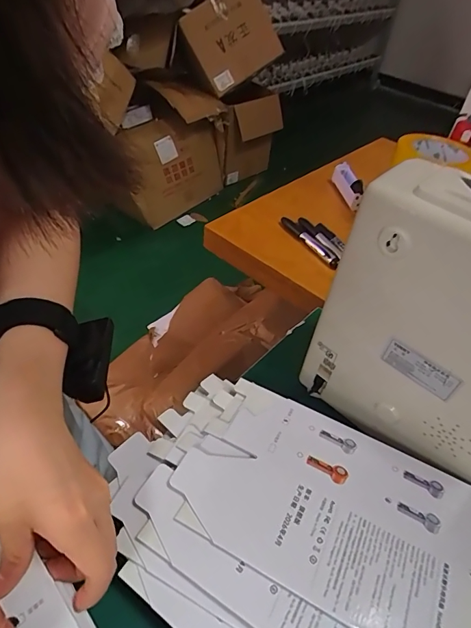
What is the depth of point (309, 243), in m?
0.601
